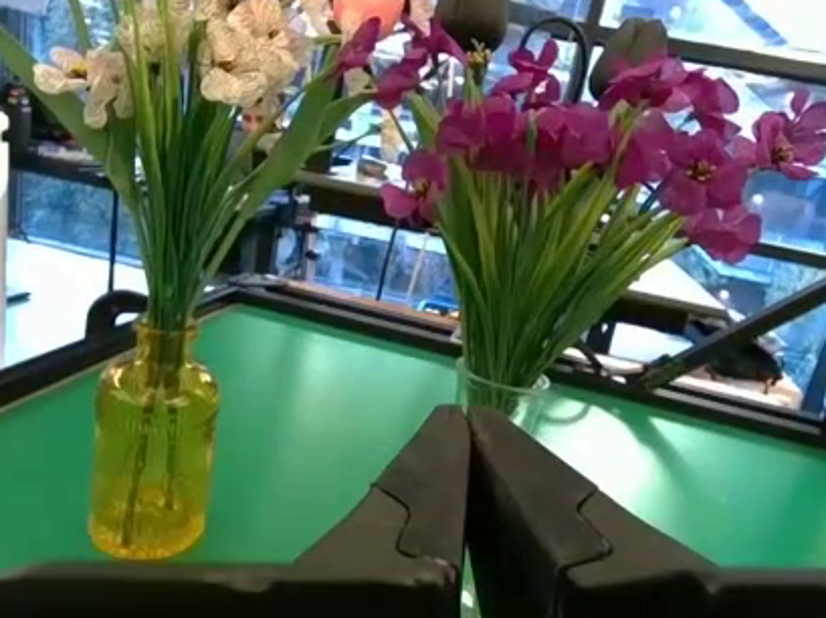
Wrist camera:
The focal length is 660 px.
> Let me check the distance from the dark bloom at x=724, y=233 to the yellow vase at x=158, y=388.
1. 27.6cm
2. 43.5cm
1.
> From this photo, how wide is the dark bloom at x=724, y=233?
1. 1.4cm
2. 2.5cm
2.
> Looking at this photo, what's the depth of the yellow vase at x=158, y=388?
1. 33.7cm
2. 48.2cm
1.
